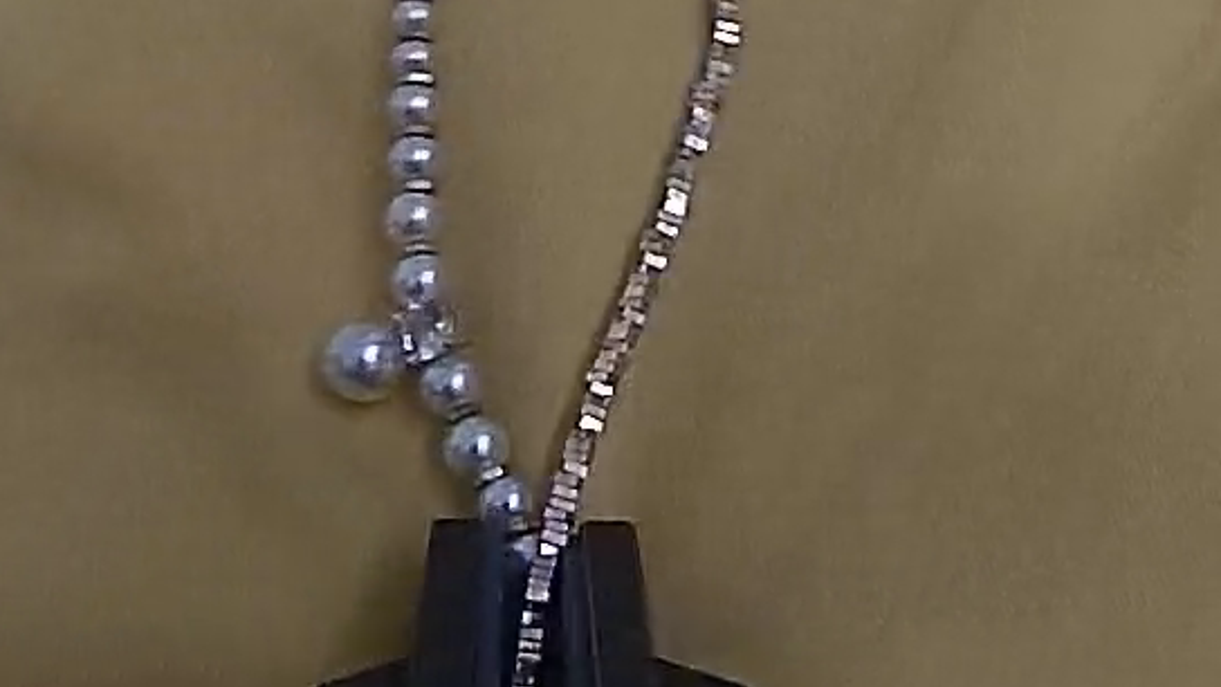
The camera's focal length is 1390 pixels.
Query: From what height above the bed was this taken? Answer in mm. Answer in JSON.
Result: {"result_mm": 106}
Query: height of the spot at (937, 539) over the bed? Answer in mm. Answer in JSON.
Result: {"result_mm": 0}
